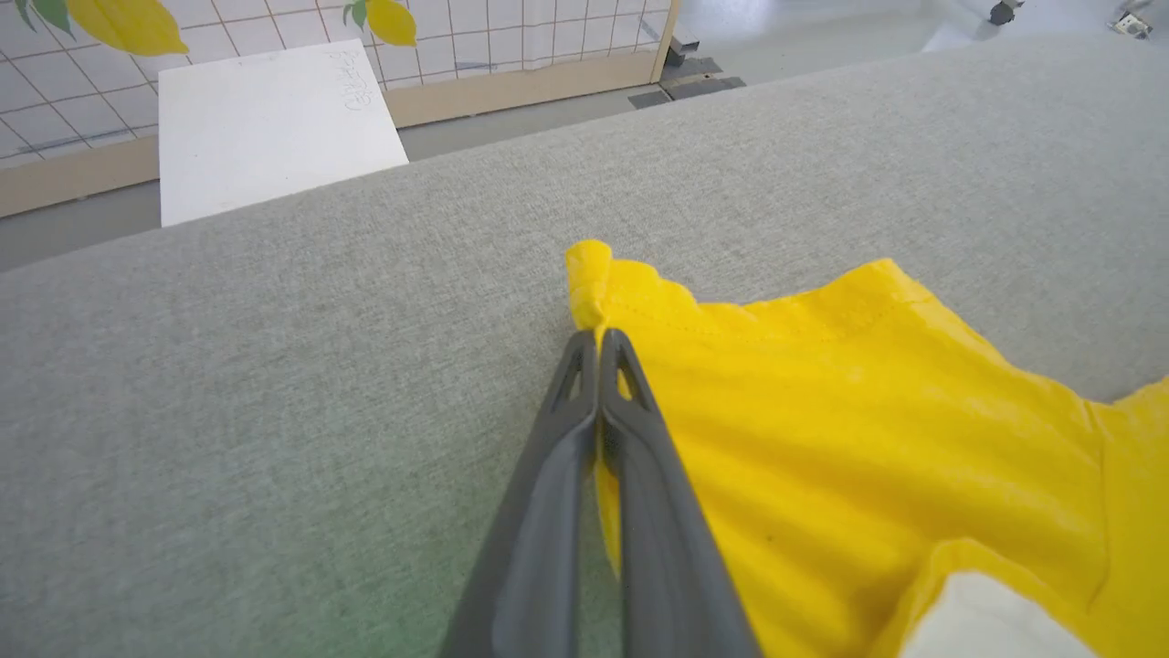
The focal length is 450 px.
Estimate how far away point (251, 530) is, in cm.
8.8
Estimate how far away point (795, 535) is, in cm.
10.6
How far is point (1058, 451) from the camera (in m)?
0.117
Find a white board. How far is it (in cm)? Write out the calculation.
Location: (266, 129)
Opposite edges: (159, 150), (381, 92)
Span in the image = √((381 − 159)² + (150 − 92)²) = 229 px
Actual span ≈ 22.0 cm
Depth = focal length × actual span ÷ span in the image = 450 × 22.0 ÷ 229 = 43.2 cm
